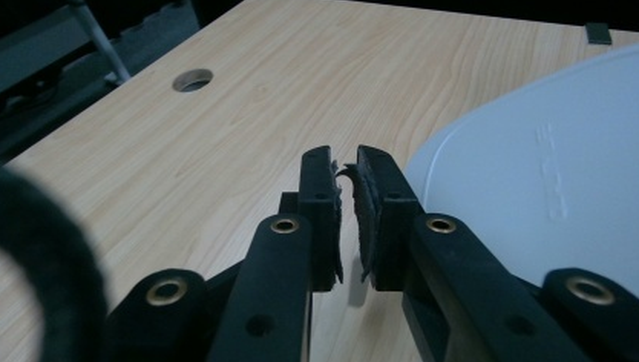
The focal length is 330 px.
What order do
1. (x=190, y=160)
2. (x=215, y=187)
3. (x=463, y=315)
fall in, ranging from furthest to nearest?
(x=190, y=160), (x=215, y=187), (x=463, y=315)

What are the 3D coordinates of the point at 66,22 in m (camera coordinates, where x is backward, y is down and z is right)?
(-1.497, -0.720, -1.148)

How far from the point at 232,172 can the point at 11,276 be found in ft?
0.590

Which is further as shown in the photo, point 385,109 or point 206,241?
point 385,109

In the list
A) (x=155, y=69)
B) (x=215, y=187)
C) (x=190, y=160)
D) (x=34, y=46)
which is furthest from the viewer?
(x=34, y=46)

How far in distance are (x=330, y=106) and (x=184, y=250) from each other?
0.626 feet

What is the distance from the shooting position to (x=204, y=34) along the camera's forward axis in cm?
47.6

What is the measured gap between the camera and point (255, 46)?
435 mm

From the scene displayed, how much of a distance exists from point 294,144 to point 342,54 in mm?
157

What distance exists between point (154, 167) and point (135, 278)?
11.2 centimetres

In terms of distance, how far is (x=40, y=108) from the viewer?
168.2 centimetres

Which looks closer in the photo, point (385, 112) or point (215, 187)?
point (215, 187)

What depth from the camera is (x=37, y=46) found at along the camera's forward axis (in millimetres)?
1450

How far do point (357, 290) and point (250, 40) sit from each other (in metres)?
0.369

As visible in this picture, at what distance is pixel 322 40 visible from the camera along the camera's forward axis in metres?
0.424

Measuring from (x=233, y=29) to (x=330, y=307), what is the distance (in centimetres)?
41.9

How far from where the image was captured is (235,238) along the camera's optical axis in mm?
250

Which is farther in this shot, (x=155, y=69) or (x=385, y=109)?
(x=155, y=69)

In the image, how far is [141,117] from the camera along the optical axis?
36.3cm

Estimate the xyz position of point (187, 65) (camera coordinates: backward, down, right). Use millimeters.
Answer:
(-424, -148, -169)

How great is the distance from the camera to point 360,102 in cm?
33.6

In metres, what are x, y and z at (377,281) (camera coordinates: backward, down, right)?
(-0.087, 0.026, 0.015)

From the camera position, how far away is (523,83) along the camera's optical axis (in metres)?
0.325
